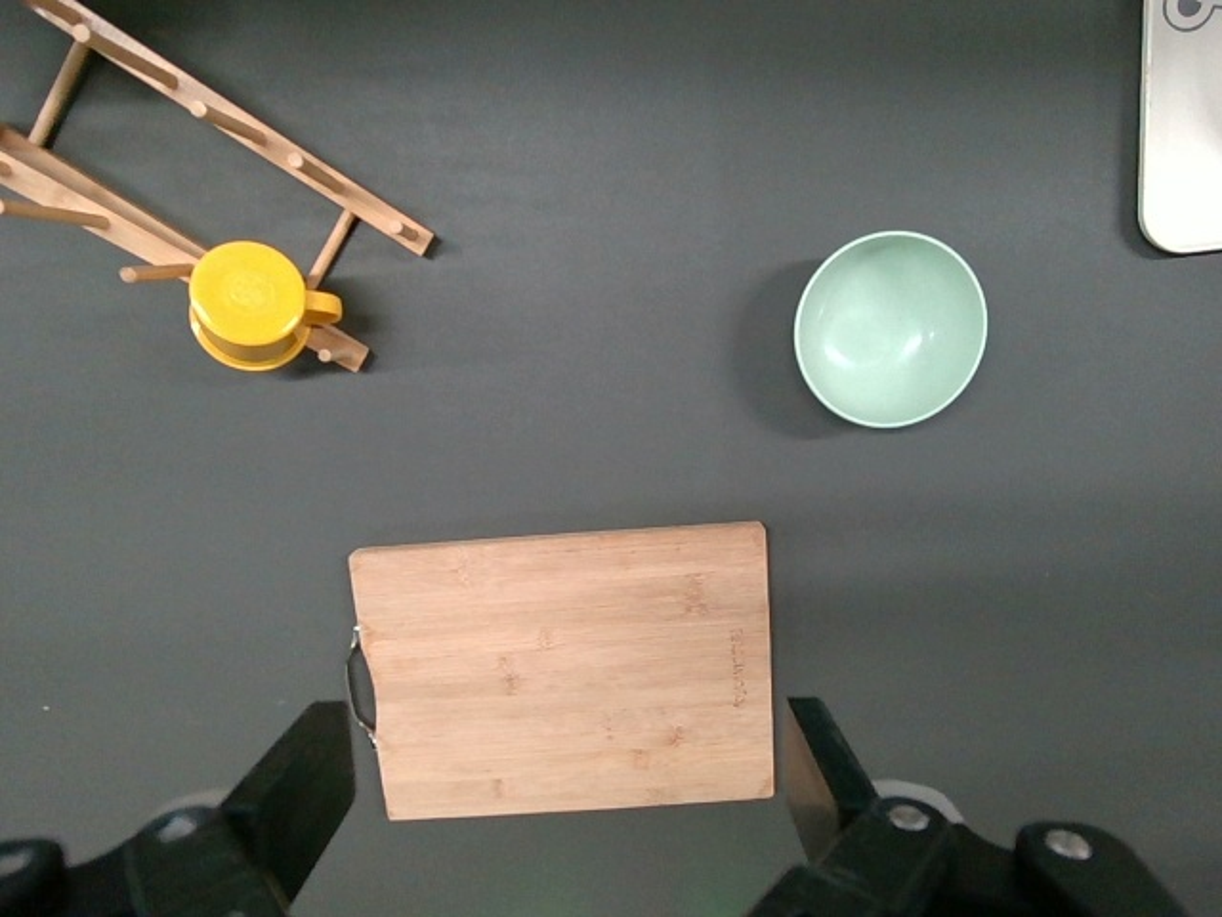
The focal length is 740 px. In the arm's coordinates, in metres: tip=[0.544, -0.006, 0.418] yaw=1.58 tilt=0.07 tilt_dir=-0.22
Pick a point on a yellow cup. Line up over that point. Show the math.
Yellow cup: at (256, 314)
Spot straight below the gripper: (612, 462)
Offset right in the image ≈ -0.218 m
Offset up in the image ≈ 0.114 m
Image right, in the arm's axes = (cos(yaw), sin(yaw)) = (cos(1.58), sin(1.58)) = (-0.009, 1.000)
Image up, in the arm's axes = (-sin(yaw), cos(yaw)) = (-1.000, -0.009)
Move = offset right × image right + offset up × image up = -0.218 × (-0.009, 1.000) + 0.114 × (-1.000, -0.009) = (-0.112, -0.219) m
New position = tip + move = (0.544, -0.006) + (-0.112, -0.219) = (0.432, -0.225) m
Length of the move = √((-0.112)² + (-0.219)²) = 0.246 m
Already lined up (within 0.02 m)? 0.246 ≥ 0.02, so no
